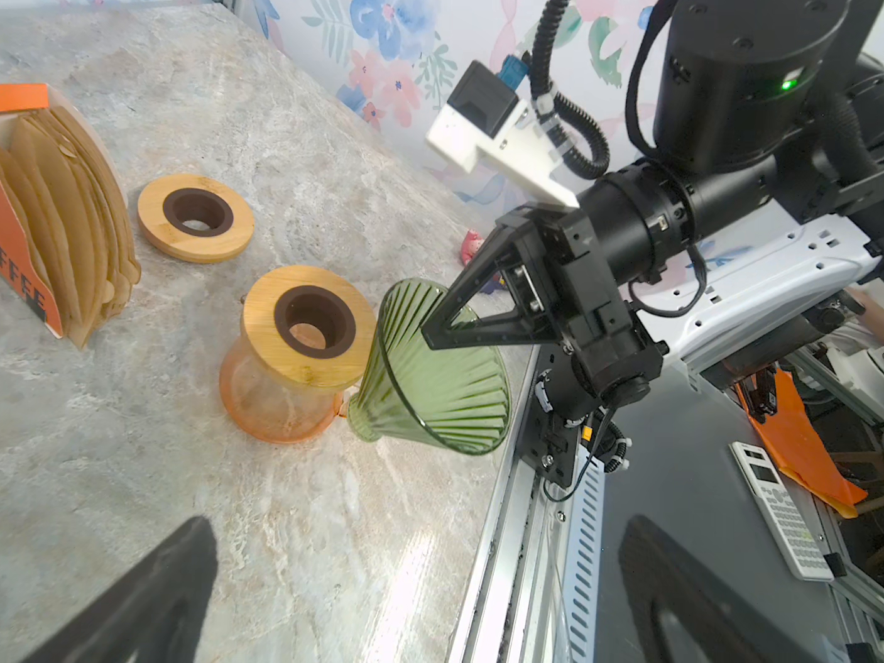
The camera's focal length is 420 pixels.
end effector line-up move for the coffee filters near (70, 215): left by 10 inches and up by 0 inches
fingertip-to-wooden lid near (309, 324) lateral offset: left by 3 inches
forward gap from the gripper tips along the gripper's axis to the coffee filters near (70, 215): 9 inches
